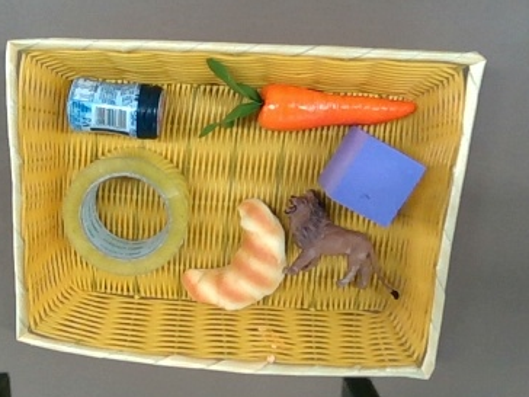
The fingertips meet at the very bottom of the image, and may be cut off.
Expressed in the hand's own frame, the displacement to the carrot at pixel (x=284, y=106) is 7 cm right, 9 cm up and 33 cm forward.
In the photo, the yellow basket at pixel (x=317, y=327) is found to the right of the gripper.
Along the tool axis, the tape at pixel (x=122, y=256) sits beyond the tool tip by 35 cm.
The left-right offset of the tape at pixel (x=122, y=256) with respect to the end effector is 7 cm left.
The forward distance from the fingertips along the gripper's axis to the yellow basket is 37 cm.
